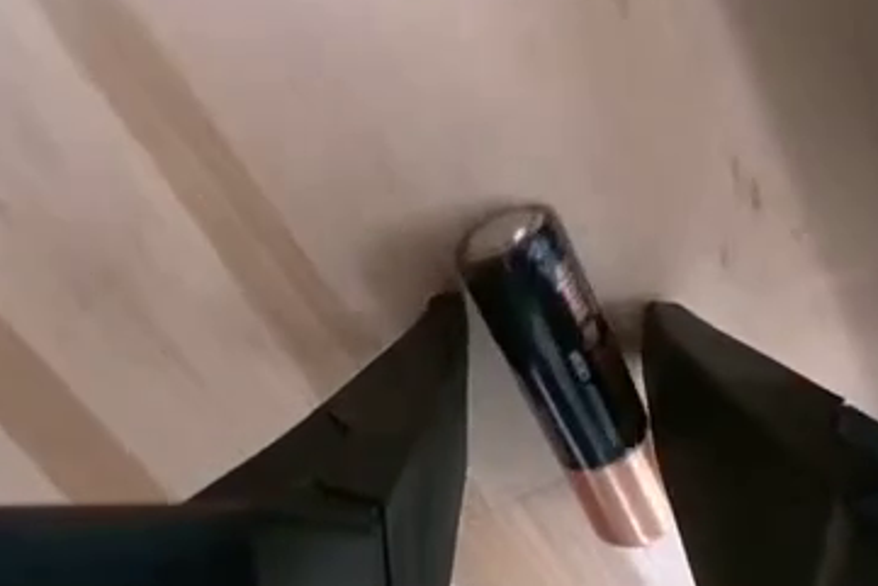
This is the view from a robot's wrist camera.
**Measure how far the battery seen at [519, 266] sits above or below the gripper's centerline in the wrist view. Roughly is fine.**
Up: 0.02 metres

